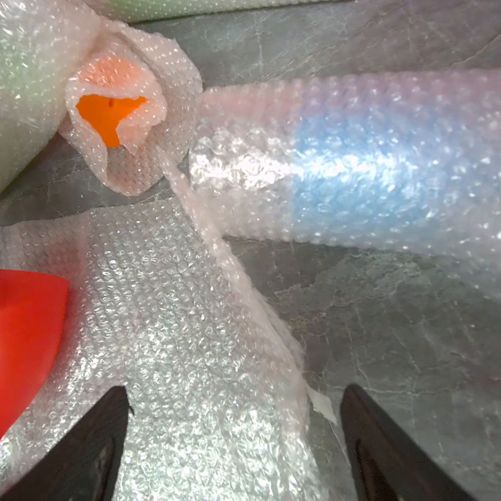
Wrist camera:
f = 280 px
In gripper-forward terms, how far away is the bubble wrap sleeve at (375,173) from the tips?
7.3 centimeters
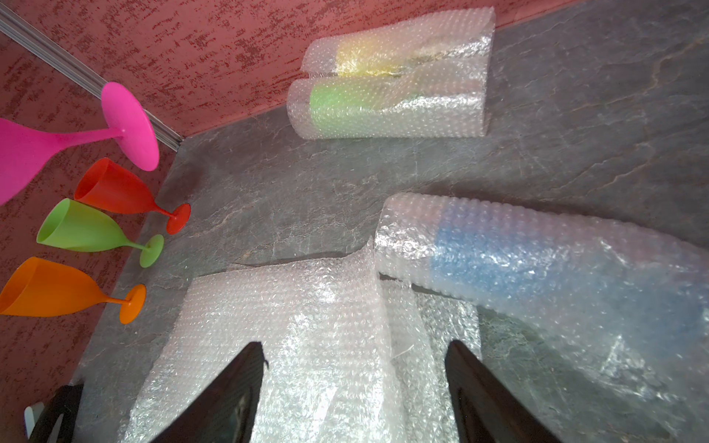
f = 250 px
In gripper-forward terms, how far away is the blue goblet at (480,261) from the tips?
11.1 centimeters
